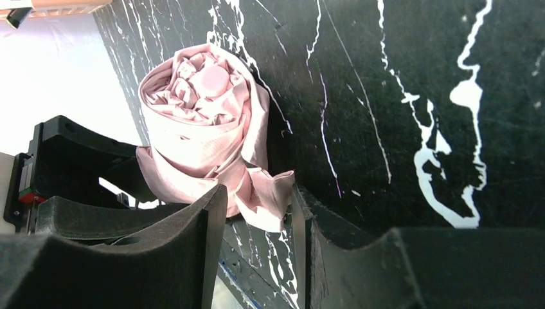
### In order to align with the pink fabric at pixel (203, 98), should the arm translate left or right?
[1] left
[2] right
1

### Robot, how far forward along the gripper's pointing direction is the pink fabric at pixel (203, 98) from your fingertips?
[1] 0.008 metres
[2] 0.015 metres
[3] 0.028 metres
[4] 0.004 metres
3

